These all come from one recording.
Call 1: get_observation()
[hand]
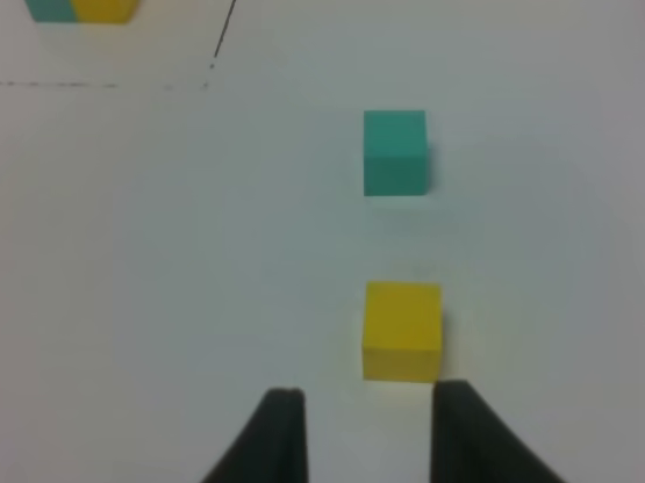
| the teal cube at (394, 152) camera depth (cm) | 41 |
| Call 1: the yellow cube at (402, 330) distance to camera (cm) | 34 |
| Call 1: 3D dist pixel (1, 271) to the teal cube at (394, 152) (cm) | 24 |
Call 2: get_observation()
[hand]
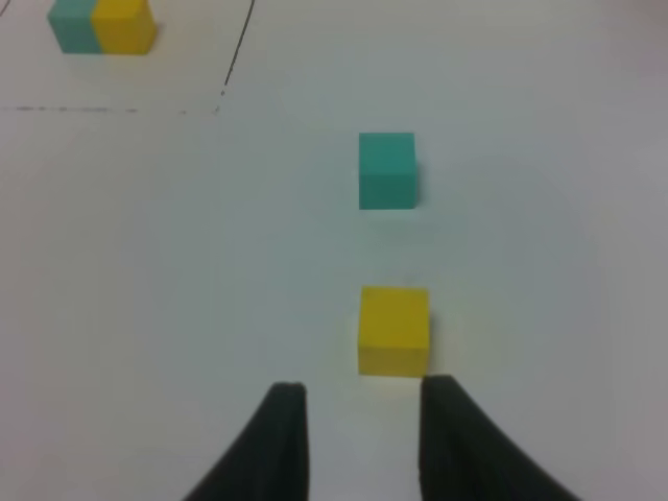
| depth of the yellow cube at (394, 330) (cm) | 34 |
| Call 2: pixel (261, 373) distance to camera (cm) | 36 |
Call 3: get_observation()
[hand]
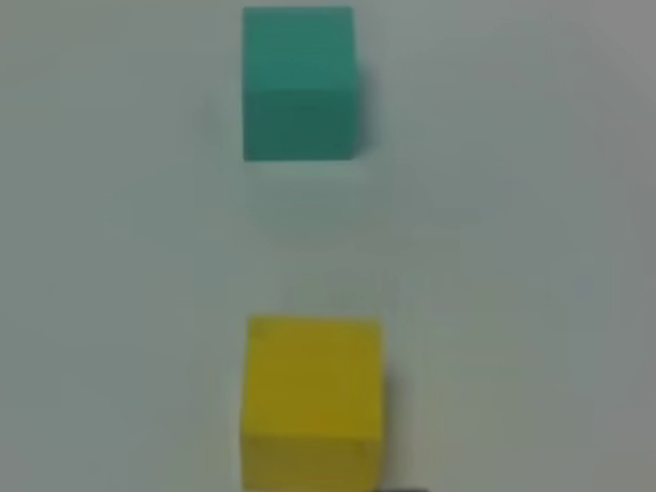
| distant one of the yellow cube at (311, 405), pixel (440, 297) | pixel (440, 297) |
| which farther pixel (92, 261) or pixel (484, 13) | pixel (484, 13) |
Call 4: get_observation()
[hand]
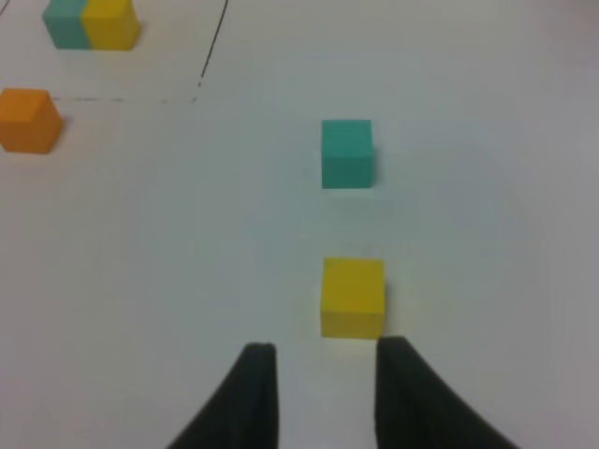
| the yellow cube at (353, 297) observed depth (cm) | 34 |
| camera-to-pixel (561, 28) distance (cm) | 55 |
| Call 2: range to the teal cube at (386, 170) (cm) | 41 |
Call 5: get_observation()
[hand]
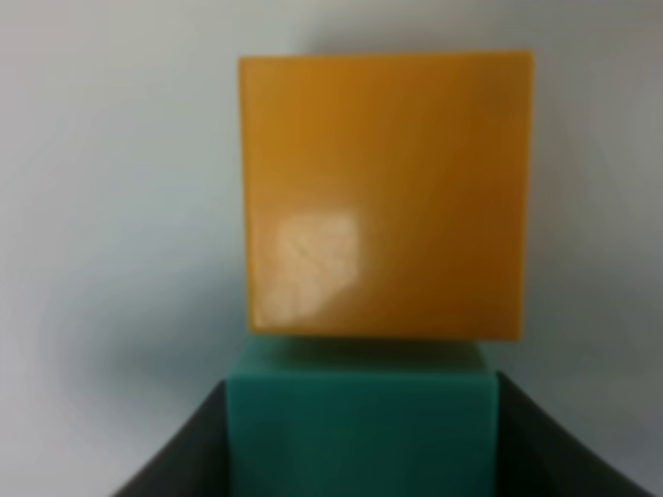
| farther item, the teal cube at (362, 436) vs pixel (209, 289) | pixel (209, 289) |
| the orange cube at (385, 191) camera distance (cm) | 10 |
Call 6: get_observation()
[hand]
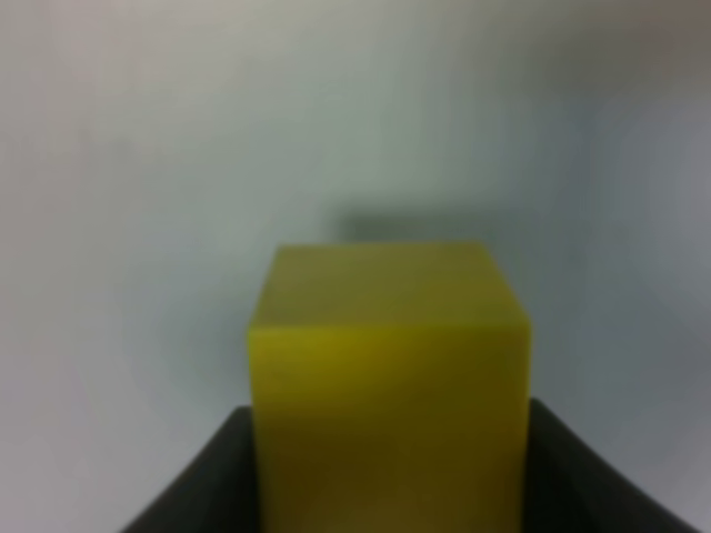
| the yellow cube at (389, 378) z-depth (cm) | 10 |
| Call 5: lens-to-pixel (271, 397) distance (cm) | 10 |
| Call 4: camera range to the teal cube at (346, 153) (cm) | 41 |
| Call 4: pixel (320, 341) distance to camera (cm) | 36 |
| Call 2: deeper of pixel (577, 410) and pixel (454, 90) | pixel (454, 90) |
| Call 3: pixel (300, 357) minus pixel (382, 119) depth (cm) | -10 |
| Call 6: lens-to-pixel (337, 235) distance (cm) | 15 |
